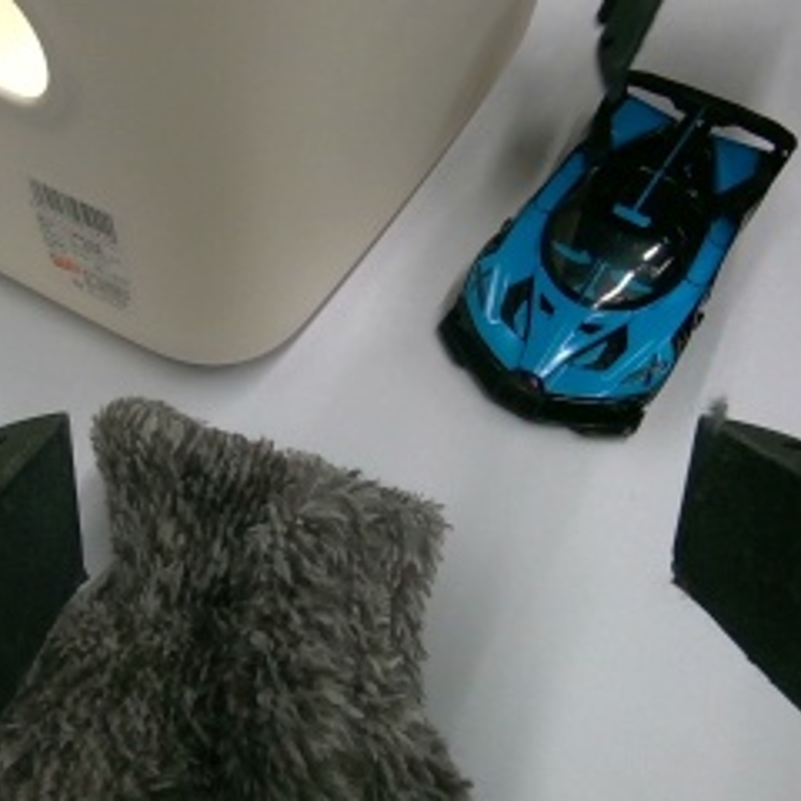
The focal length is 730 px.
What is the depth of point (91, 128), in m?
0.147
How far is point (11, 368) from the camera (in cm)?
22.0
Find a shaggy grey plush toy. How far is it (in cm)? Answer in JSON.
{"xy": [302, 689], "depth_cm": 10.2}
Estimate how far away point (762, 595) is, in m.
0.085
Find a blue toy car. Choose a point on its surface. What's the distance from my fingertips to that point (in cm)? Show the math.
Where the fingertips would meet: at (376, 448), depth ≈ 11.4 cm
Blue toy car: at (565, 325), depth ≈ 21.5 cm
Ahead = object depth - fingertip depth = 21.5 - 11.4 = 10.1 cm
Right of the fingertips ≈ 6.5 cm
Down from the fingertips ≈ -3.0 cm
Total distance = √(ahead² + right² + down²) = √(10.1² + 6.5² + (-3.0)²) = 12.4 cm
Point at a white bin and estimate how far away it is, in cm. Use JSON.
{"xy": [175, 178], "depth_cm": 14.9}
